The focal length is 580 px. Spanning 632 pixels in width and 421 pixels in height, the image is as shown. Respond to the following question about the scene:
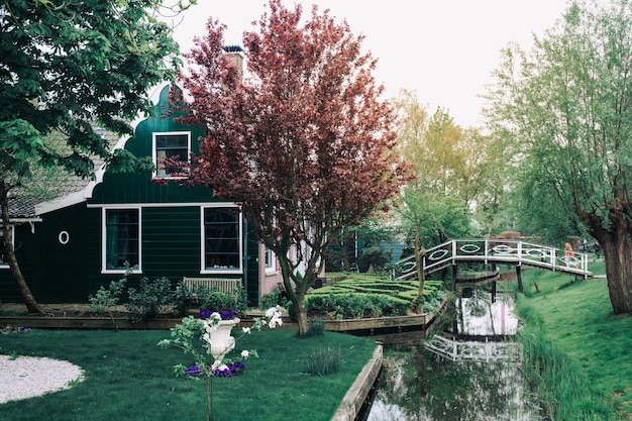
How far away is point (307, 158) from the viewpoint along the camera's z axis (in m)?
11.6

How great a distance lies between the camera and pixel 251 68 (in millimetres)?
11469

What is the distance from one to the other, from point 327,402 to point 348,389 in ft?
3.08

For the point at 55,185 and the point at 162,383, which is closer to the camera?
the point at 162,383

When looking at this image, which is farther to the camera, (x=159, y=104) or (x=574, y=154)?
(x=159, y=104)

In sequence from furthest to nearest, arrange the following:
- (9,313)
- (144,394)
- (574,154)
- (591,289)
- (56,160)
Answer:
(591,289) > (9,313) > (574,154) > (56,160) > (144,394)

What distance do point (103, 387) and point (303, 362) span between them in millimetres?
3403

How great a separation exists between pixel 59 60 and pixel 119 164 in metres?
2.79

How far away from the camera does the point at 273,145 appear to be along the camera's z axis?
445 inches

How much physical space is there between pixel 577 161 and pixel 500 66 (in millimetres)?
3552

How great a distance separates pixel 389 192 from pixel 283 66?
3.33 m

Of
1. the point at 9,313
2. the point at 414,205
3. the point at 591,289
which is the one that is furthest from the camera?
the point at 414,205

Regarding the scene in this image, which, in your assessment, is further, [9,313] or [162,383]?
[9,313]

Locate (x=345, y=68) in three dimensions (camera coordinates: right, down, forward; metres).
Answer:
(0.59, -2.83, 11.52)

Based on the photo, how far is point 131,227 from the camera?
57.4 ft

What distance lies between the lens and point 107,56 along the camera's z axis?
994cm

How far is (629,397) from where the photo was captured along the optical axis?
8898 mm

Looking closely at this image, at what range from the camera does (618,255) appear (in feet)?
44.8

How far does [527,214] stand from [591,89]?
4.04 m

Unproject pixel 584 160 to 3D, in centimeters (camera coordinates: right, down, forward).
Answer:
(607, -114, 1311)

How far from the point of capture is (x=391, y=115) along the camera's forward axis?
1206 cm

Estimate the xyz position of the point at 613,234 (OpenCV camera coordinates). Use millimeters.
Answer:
(7052, 575, 13727)

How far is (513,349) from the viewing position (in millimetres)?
14602
